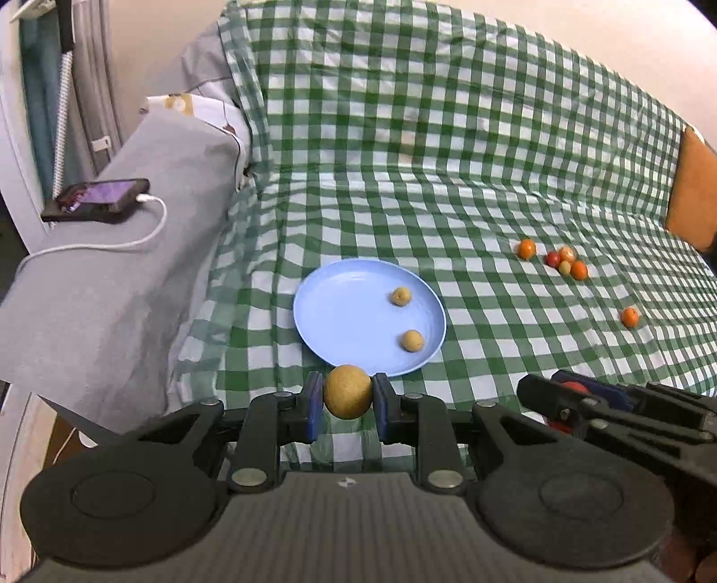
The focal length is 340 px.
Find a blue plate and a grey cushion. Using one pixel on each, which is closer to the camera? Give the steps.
Blue plate: at (347, 318), depth ≈ 43.6 cm
Grey cushion: at (90, 322), depth ≈ 23.0 cm
Compare the depths: 23.0 < 43.6
Closer: grey cushion
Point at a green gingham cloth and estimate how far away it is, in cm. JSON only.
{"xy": [419, 136], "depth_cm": 68.7}
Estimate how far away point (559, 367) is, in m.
0.41
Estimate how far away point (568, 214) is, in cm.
69.0
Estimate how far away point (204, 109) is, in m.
0.55
